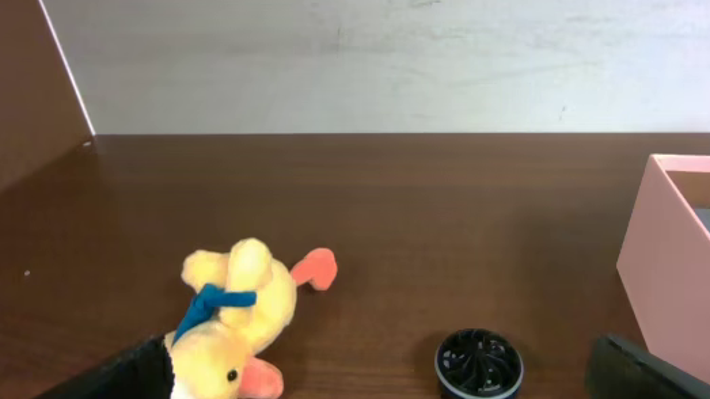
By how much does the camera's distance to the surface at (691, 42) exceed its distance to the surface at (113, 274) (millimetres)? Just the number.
87
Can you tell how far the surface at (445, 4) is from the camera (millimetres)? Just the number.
529
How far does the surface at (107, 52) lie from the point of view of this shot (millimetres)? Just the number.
643
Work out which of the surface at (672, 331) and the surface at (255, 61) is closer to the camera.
surface at (672, 331)
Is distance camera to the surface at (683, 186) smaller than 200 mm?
No
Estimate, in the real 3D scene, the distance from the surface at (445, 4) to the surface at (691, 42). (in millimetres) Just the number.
295
